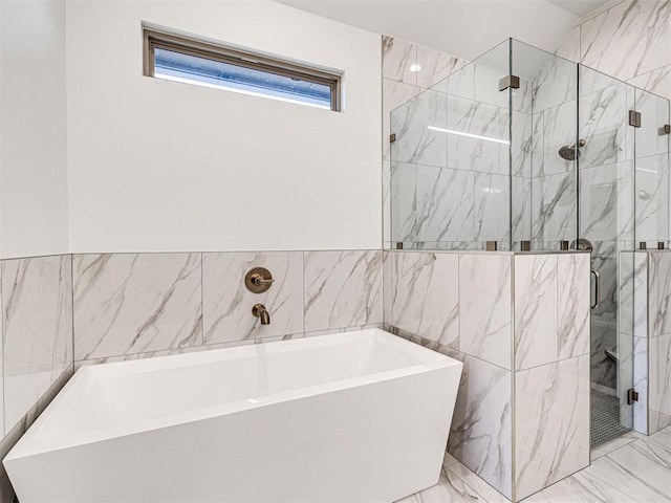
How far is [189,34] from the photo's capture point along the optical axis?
6.39 feet

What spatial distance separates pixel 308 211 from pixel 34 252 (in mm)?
1354

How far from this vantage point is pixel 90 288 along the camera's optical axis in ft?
5.78

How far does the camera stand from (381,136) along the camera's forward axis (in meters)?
2.47

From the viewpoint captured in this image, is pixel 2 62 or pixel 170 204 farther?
pixel 170 204

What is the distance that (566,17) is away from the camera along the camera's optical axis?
2670 mm

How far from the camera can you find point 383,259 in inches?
98.8

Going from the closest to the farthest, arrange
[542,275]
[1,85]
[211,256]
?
[1,85]
[542,275]
[211,256]

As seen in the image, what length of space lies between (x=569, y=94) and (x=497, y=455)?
1829 mm

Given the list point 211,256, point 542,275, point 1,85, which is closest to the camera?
point 1,85

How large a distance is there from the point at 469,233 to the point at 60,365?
6.79 ft

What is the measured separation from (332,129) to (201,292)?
1303 millimetres

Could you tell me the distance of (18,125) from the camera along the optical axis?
4.05 ft

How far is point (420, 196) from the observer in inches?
90.6

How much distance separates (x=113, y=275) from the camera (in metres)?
1.80

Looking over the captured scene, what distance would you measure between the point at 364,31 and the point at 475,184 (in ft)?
4.45

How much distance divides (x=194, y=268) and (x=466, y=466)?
5.88ft

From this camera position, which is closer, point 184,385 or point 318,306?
point 184,385

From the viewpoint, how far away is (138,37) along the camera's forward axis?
1.83 metres

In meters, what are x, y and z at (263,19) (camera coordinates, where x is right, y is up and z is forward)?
(-0.43, 1.39, 2.11)

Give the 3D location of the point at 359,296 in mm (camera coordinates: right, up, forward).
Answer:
(161, -305, 2412)

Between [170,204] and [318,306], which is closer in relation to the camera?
[170,204]

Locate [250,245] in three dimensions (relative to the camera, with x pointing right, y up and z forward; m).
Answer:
(-0.51, 0.03, 2.08)
